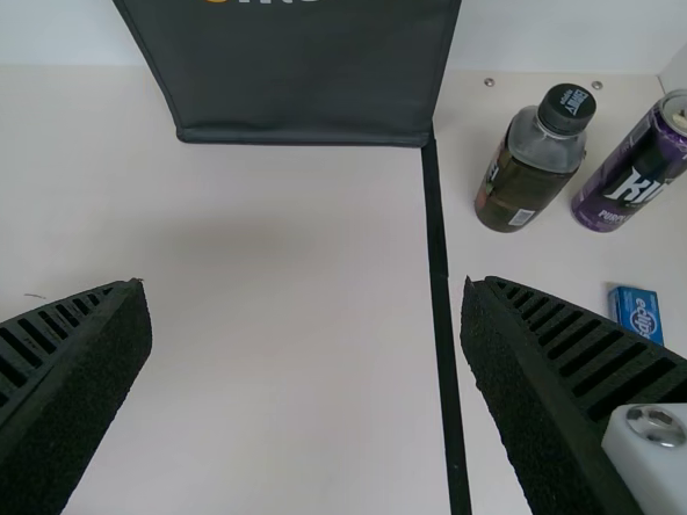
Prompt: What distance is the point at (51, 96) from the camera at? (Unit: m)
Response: 0.569

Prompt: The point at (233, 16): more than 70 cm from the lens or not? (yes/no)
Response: no

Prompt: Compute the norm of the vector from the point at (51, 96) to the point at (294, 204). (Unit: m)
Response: 0.352

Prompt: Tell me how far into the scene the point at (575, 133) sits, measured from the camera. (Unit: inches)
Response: 14.5

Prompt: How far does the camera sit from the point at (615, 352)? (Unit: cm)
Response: 7.9

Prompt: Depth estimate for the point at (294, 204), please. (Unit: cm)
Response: 50.8

